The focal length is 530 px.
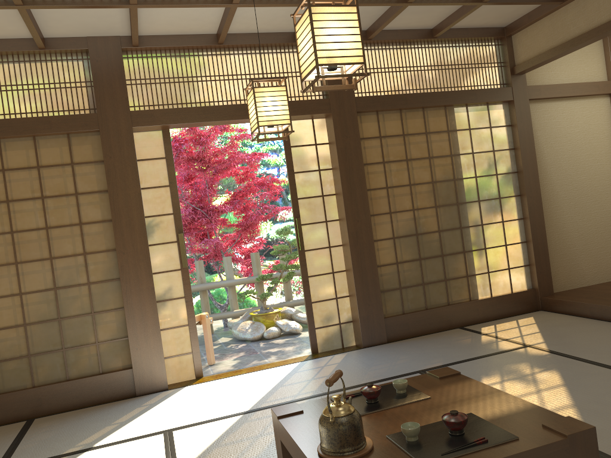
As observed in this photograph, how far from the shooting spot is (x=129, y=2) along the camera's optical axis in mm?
3643

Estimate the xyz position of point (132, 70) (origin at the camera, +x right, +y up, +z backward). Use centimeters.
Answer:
(-148, 136, -453)

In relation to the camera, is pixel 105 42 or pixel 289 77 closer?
pixel 105 42

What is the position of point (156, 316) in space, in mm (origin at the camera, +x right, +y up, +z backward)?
(-1249, -739, -4441)

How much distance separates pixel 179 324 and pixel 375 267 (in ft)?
6.17

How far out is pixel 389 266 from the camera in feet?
17.0

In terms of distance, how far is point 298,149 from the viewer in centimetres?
505

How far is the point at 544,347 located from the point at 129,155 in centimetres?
371

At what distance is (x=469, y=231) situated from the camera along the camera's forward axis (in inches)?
215

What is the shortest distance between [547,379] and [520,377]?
17cm

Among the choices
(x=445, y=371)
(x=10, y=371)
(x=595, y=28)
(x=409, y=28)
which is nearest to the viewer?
(x=445, y=371)

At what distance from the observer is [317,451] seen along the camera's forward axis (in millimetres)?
2045

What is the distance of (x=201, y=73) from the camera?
4698 mm

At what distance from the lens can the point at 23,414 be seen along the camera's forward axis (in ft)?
13.7

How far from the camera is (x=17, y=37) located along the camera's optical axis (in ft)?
13.7

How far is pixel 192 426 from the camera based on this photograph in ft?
11.5

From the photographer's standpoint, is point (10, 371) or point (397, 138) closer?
point (10, 371)

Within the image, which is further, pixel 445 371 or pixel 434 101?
pixel 434 101

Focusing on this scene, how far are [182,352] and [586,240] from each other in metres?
4.46

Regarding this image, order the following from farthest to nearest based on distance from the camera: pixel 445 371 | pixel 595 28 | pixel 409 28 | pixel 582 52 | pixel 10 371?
1. pixel 582 52
2. pixel 409 28
3. pixel 595 28
4. pixel 10 371
5. pixel 445 371

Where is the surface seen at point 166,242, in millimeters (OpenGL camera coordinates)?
(-1229, -118, -4667)

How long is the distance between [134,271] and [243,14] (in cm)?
230

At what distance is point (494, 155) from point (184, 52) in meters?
3.28
